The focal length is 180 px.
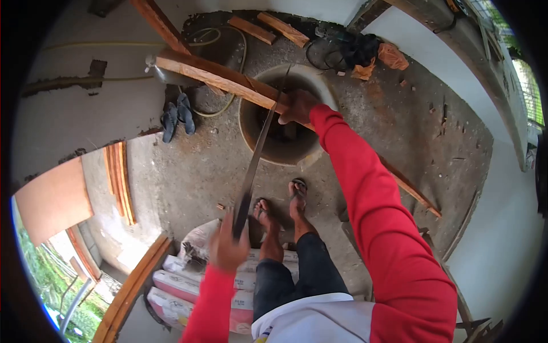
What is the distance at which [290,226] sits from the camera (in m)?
1.058

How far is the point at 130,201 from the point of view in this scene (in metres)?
1.044

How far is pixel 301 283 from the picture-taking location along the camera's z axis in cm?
49.7

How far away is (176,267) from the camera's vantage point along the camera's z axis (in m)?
0.903

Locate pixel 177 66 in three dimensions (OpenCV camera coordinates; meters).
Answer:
(-0.231, -0.240, 0.295)

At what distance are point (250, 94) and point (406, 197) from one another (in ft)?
4.180

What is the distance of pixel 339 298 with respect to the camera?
1.238 ft

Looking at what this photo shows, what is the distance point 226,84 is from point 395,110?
3.202ft

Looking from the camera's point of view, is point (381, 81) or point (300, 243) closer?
point (300, 243)

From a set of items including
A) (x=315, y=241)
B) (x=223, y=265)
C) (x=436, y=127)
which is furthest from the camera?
(x=436, y=127)

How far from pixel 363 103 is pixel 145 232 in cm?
192.8

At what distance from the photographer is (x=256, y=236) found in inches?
42.44

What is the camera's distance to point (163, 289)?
687 millimetres

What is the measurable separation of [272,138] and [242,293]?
2.345ft

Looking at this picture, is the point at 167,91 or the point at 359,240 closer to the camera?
the point at 359,240

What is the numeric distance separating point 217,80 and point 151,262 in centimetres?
114.8

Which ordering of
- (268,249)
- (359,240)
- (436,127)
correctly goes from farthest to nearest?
(436,127)
(268,249)
(359,240)

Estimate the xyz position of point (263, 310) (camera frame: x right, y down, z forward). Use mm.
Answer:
(-50, 451, 444)

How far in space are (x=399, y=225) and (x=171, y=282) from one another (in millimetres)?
1143

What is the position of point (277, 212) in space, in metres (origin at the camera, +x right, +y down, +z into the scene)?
(-0.011, 0.241, 1.042)

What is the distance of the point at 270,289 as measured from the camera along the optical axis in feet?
1.676

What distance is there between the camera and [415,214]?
106.0 centimetres

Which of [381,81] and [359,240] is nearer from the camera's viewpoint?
[359,240]
